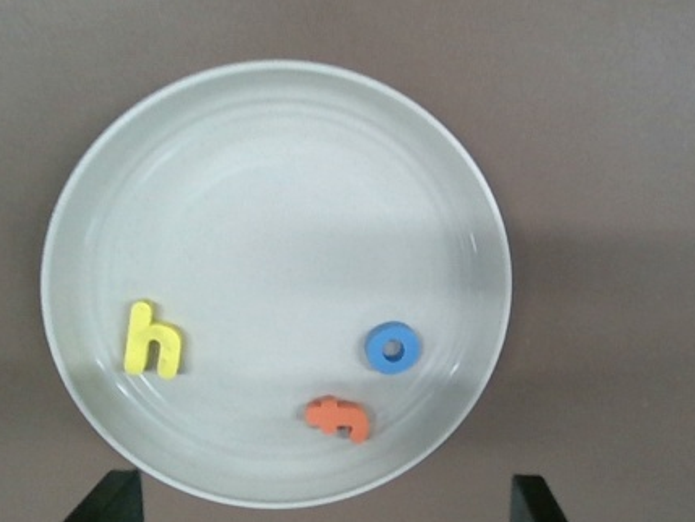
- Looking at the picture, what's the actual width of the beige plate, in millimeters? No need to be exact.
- To fit around the beige plate, the fingers should spread 198 mm.
